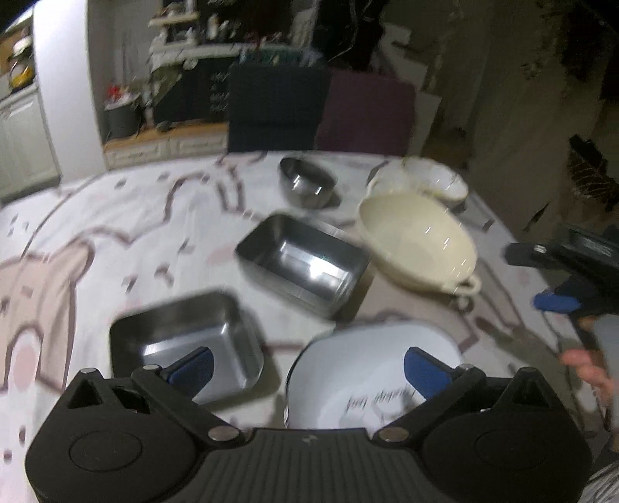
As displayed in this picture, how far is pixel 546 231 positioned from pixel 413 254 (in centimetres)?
235.8

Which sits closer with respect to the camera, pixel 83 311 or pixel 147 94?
pixel 83 311

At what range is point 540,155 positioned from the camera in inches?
65.88

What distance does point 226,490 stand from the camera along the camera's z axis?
0.137 feet

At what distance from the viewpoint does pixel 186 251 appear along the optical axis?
1.164 feet

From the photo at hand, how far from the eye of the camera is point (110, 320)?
0.903 feet

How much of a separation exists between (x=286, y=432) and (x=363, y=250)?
0.963 feet

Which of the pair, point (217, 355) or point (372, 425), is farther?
point (217, 355)

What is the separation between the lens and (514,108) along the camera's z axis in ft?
5.792

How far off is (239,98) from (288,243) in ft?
2.853

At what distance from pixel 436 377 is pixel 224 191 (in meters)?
0.431

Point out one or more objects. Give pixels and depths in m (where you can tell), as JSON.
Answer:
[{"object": "round steel bowl", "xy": [308, 186]}, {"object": "white square plate", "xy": [371, 368], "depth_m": 0.286}, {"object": "rectangular steel tray", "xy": [306, 263], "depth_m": 0.372}, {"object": "square steel tray", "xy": [182, 344], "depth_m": 0.277}]

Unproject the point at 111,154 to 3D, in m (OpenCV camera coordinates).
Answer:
(-1.425, -0.927, 1.580)

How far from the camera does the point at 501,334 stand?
1.114ft

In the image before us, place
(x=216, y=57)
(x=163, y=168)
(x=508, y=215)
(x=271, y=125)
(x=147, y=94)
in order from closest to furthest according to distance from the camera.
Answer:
(x=163, y=168), (x=271, y=125), (x=216, y=57), (x=147, y=94), (x=508, y=215)

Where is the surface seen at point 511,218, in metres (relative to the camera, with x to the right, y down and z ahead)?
(1.861, -0.595, 2.131)

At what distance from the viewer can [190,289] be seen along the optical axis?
32.0cm

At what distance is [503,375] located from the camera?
0.297 m
